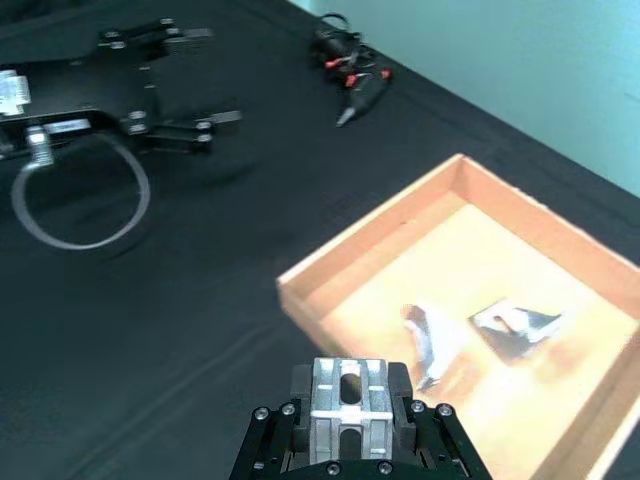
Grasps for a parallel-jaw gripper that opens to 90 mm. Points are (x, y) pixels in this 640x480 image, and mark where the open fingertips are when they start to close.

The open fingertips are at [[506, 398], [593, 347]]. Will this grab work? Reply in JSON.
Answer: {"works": false, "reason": "slips"}

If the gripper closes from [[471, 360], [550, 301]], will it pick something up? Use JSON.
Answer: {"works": true}

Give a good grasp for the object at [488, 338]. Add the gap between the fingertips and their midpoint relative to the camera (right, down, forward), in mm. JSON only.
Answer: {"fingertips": [[478, 342], [540, 310]], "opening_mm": 57, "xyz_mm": [134, 60, 274]}

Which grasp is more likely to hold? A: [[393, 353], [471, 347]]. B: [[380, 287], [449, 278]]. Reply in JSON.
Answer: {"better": "A", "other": "misses"}

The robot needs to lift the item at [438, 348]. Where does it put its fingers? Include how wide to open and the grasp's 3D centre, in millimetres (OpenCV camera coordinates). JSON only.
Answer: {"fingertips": [[403, 350], [462, 348]], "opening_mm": 41, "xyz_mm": [77, 74, 267]}

